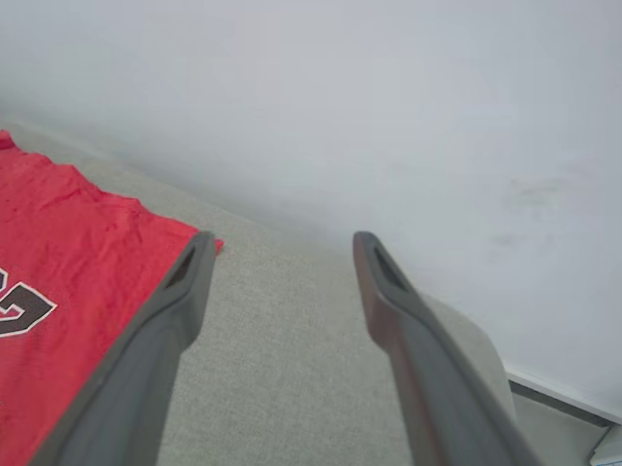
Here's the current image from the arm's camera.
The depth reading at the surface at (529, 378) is 815 millimetres.
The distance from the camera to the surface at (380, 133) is 507 millimetres.
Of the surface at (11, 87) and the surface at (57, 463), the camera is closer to the surface at (57, 463).
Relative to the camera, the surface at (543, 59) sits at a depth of 403 millimetres.
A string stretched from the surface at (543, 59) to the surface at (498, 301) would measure 420 millimetres.
